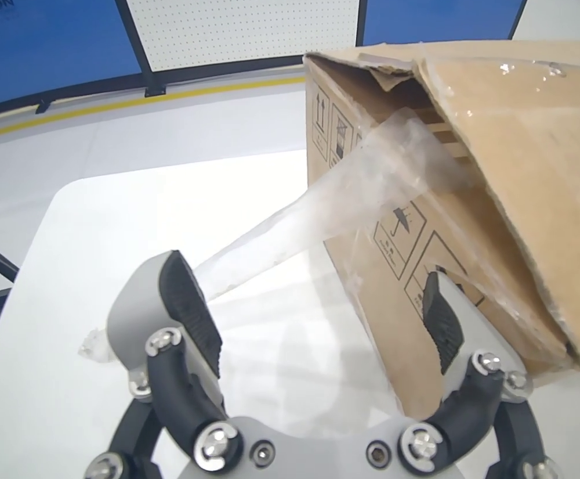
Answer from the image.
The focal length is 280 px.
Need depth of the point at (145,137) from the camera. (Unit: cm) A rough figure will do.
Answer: About 171 cm.
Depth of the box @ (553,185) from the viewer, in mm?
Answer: It's 84 mm away.
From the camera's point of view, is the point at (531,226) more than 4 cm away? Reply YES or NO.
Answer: YES
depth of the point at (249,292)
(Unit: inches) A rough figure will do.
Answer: About 11 in from the camera.
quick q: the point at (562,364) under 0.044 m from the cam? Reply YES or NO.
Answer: NO
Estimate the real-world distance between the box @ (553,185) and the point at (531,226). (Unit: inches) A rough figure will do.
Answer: I'd say 1 in.
